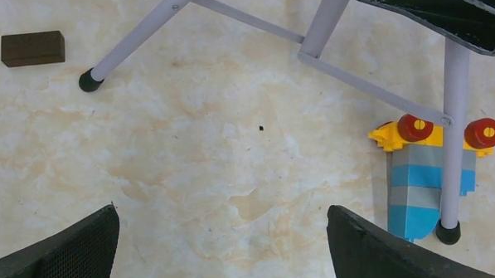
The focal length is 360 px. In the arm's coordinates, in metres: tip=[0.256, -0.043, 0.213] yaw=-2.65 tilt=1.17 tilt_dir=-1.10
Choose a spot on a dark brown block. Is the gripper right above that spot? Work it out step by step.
Dark brown block: at (32, 48)
Spot straight below the gripper: (211, 250)
Offset right in the image ≈ -0.187 m
Offset up in the image ≈ 0.199 m
Image right, in the arm's axes = (cos(yaw), sin(yaw)) = (cos(-2.65), sin(-2.65)) = (-0.882, -0.472)
Image up, in the arm's axes = (-sin(yaw), cos(yaw)) = (0.472, -0.882)
Move = offset right × image right + offset up × image up = -0.187 × (-0.882, -0.472) + 0.199 × (0.472, -0.882) = (0.259, -0.087) m
Target = tip + move = (0.256, -0.043) + (0.259, -0.087) = (0.515, -0.130) m
Distance to move = √(0.259² + (-0.087)²) = 0.273 m
Lined up (within 0.02 m)? 0.273 ≥ 0.02, so no
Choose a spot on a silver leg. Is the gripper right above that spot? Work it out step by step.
Silver leg: at (104, 68)
Spot straight below the gripper: (211, 250)
Offset right in the image ≈ -0.108 m
Offset up in the image ≈ 0.168 m
Image right, in the arm's axes = (cos(yaw), sin(yaw)) = (cos(-2.65), sin(-2.65)) = (-0.882, -0.472)
Image up, in the arm's axes = (-sin(yaw), cos(yaw)) = (0.472, -0.882)
Move = offset right × image right + offset up × image up = -0.108 × (-0.882, -0.472) + 0.168 × (0.472, -0.882) = (0.175, -0.097) m
Target = tip + move = (0.256, -0.043) + (0.175, -0.097) = (0.431, -0.140) m
Distance to move = √(0.175² + (-0.097)²) = 0.200 m
Lined up (within 0.02 m)? 0.200 ≥ 0.02, so no
